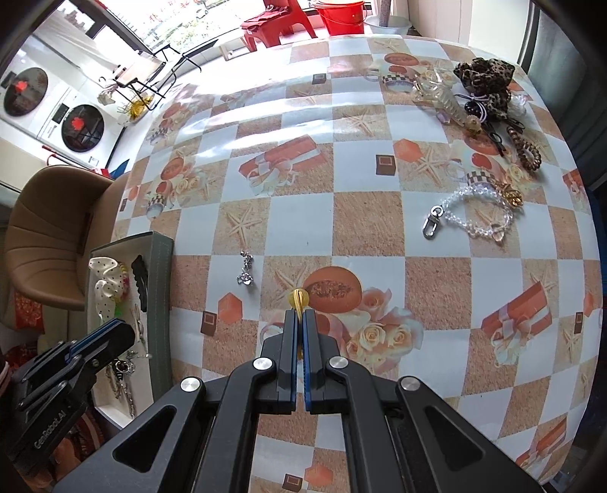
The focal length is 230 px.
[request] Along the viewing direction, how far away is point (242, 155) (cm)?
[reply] 26.8 cm
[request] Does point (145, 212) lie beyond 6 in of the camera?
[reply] Yes
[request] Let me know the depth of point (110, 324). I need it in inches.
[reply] 4.8 in
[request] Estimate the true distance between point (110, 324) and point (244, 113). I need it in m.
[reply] 0.310 m
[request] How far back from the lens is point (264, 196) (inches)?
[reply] 9.6 in
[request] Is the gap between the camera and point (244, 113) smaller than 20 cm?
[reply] No
